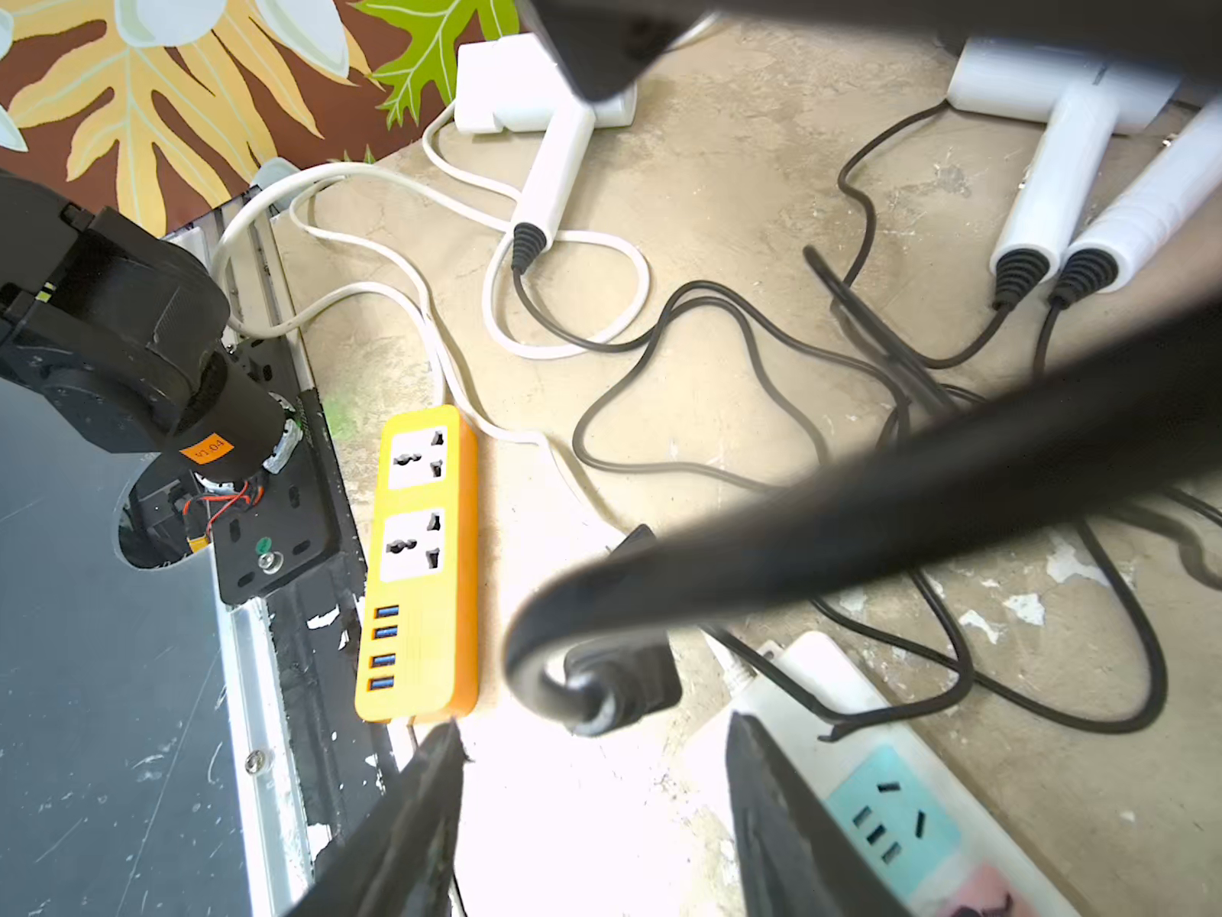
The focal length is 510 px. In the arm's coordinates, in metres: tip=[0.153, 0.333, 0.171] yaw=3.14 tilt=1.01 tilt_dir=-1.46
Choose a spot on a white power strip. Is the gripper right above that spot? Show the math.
White power strip: pixel (876, 763)
Where the gripper would land: (654, 770)
Error right in the image ≈ 0.086 m
Error up in the image ≈ 0.002 m
Image right, in the arm's axes = (cos(yaw), sin(yaw)) = (cos(3.14), sin(3.14)) = (-1.000, 0.002)
Image up, in the arm's axes = (-sin(yaw), cos(yaw)) = (-0.002, -1.000)
Move = error right × image right + error up × image up = 0.086 × (-1.000, 0.002) + 0.002 × (-0.002, -1.000) = (-0.086, -0.002) m
Goal = tip + move = (0.153, 0.333) + (-0.086, -0.002) = (0.067, 0.331) m
Length of the move = √((-0.086)² + (-0.002)²) = 0.086 m
Lined up (within 0.02 m)? 0.086 ≥ 0.02, so no
